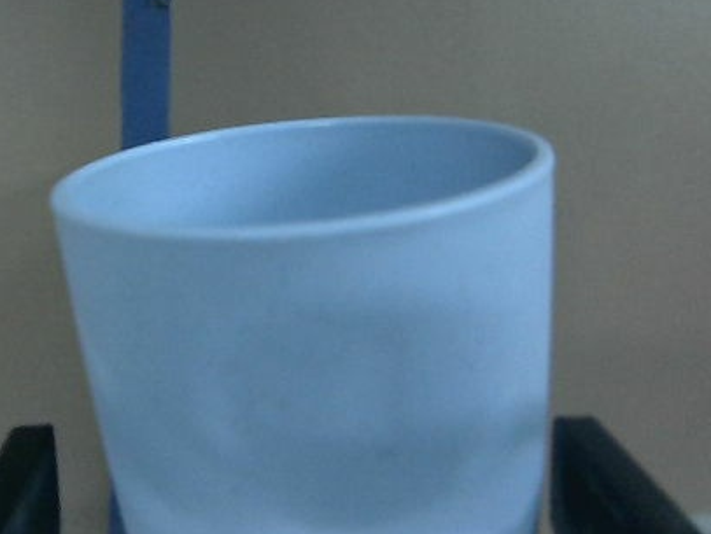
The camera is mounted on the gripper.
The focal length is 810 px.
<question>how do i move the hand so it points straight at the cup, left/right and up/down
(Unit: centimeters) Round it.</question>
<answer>Right 0 cm and up 3 cm</answer>
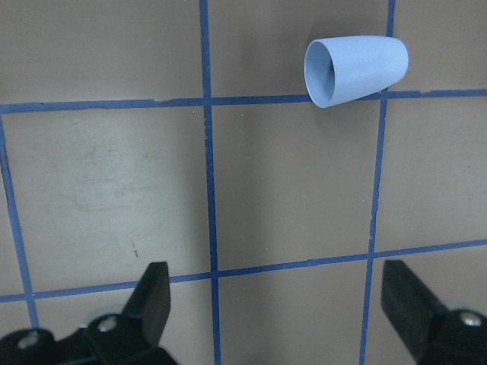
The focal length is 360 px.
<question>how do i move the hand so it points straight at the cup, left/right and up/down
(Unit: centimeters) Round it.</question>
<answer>Right 9 cm and up 11 cm</answer>
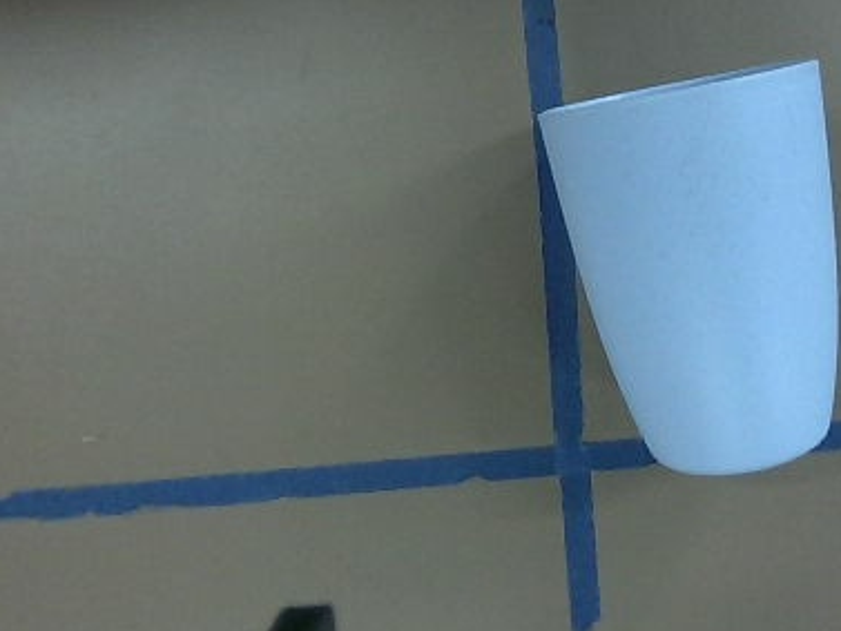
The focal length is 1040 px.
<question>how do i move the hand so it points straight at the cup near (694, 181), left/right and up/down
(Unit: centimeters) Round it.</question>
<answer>Right 2 cm and up 6 cm</answer>
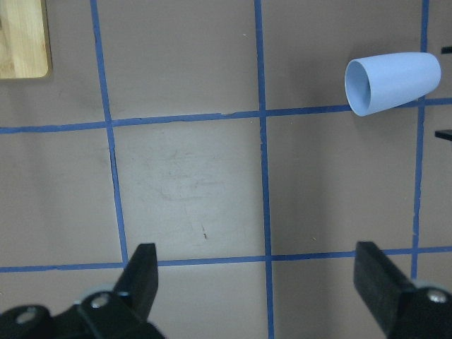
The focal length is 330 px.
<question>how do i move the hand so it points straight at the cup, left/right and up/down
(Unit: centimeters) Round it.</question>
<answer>Right 18 cm and up 9 cm</answer>
